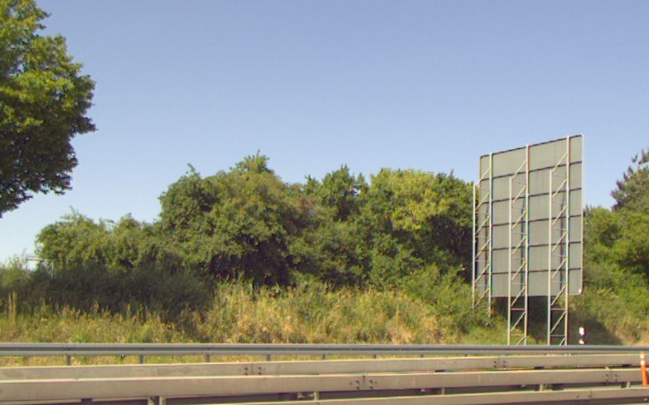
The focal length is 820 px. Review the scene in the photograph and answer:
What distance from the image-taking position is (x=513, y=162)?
1400 inches

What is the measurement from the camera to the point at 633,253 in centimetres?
4745

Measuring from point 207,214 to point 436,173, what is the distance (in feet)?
42.9

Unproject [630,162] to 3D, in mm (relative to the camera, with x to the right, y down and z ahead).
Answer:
(18377, -2116, 52775)

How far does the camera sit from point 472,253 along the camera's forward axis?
39260 millimetres

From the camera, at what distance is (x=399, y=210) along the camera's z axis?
36.0 metres

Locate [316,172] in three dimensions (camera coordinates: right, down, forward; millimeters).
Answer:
(-431, -1269, 38061)

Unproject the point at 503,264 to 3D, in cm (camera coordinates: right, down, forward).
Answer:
(719, 249, 3414)

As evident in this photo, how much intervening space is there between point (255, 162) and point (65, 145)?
12.0m

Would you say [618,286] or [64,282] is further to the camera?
[618,286]

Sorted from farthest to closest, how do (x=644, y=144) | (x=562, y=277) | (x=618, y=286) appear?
(x=644, y=144) → (x=618, y=286) → (x=562, y=277)

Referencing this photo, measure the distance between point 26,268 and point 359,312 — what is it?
1261cm

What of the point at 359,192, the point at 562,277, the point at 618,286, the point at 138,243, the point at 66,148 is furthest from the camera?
the point at 618,286

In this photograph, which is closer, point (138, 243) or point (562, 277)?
point (138, 243)

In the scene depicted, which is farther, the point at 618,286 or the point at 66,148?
the point at 618,286

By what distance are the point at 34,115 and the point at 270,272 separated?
11900mm

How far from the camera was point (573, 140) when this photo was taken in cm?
3364

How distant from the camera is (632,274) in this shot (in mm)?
46126

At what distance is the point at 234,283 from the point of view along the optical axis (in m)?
27.5

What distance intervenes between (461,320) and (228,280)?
11.7 m

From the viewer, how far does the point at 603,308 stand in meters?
40.2

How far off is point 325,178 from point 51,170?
1518cm

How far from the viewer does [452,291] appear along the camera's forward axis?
3566cm
